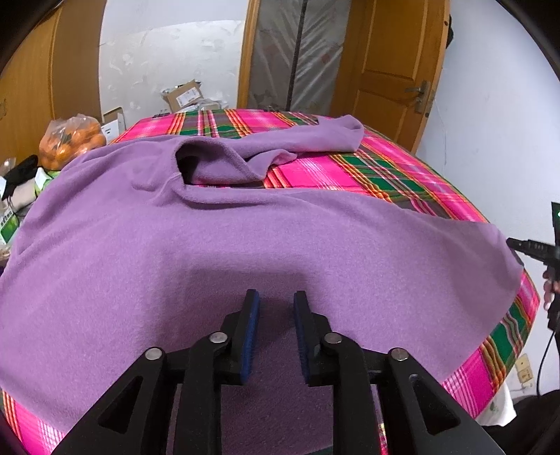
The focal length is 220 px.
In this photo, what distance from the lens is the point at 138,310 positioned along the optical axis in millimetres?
109

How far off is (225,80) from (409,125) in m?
1.10

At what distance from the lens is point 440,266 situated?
6.48 inches

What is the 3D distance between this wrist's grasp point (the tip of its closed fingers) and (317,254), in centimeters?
4.8

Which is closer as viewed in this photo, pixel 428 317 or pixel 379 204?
pixel 428 317

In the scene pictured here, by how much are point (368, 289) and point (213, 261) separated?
0.11m

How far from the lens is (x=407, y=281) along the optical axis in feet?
0.49

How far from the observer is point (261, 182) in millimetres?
235

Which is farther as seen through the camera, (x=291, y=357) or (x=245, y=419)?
(x=291, y=357)

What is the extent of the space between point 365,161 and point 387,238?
0.715ft

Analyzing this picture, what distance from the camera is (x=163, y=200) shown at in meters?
0.18

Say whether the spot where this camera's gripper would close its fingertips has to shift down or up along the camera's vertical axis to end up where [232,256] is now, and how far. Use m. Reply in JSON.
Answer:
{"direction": "up", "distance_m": 0.024}

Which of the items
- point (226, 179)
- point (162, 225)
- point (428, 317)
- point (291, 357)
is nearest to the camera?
point (291, 357)

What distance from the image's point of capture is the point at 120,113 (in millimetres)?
915

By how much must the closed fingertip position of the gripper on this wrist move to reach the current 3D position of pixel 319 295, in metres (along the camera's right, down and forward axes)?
(0.027, 0.001, 0.005)

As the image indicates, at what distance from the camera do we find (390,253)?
0.17 metres

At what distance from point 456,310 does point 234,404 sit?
0.597 feet

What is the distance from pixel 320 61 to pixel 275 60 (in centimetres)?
38.2

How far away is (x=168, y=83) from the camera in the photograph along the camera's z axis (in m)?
0.95

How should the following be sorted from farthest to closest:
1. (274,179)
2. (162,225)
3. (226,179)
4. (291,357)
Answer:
(274,179) → (226,179) → (162,225) → (291,357)

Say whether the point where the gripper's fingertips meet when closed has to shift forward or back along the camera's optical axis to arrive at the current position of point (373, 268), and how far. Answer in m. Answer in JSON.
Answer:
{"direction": "forward", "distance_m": 0.026}

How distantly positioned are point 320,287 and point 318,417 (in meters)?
0.08

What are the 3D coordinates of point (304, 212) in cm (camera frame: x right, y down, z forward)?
(2.3, -2.4, 18.9)

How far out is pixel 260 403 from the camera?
8.6 centimetres

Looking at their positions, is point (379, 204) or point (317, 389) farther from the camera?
point (379, 204)

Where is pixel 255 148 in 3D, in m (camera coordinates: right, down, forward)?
(-0.028, -0.110, 0.241)

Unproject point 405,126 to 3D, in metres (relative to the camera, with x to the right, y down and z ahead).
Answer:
(0.664, -0.599, 0.874)
